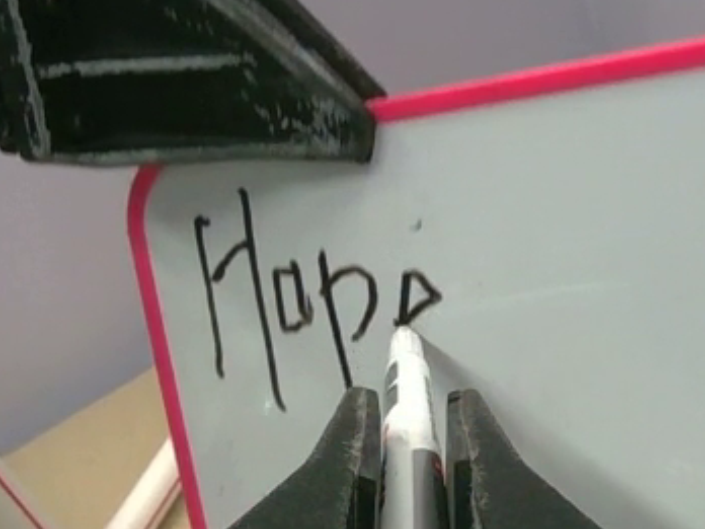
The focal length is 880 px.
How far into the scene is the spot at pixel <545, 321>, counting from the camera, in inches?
The depth is 8 in.

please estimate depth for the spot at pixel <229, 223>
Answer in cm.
Approximately 25 cm.

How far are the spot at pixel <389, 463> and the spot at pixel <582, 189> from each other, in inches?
Roughly 3 in in a straight line.

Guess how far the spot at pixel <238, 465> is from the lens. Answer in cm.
The depth is 26 cm.

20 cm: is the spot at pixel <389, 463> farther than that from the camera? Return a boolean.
False

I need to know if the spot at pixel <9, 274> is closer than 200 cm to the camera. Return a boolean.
True

